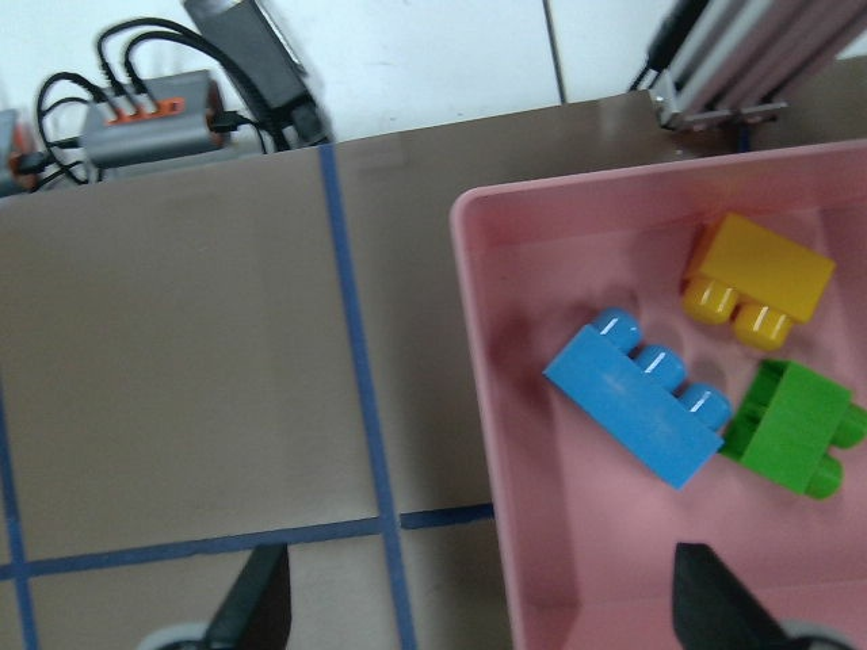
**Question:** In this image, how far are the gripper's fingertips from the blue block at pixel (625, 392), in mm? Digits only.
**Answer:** 203

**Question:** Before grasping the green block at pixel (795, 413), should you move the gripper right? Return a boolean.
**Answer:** True

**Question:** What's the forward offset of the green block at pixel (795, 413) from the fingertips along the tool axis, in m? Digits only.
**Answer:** 0.180

